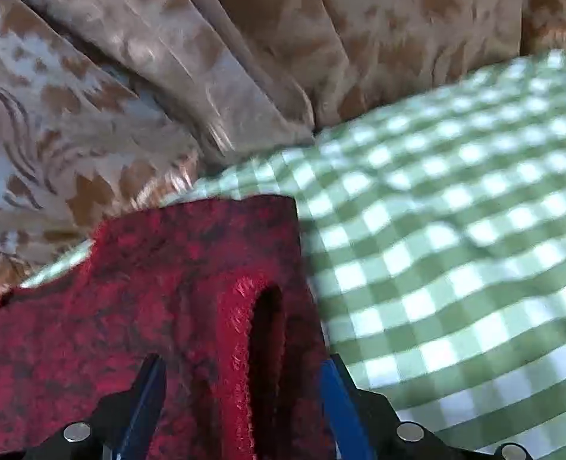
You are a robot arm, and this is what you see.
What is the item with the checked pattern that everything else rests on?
A checked cloth
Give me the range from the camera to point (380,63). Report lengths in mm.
286
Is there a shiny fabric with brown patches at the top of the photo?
Yes, a shiny fabric with brown patches lies along the top.
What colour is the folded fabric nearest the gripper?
Dark red
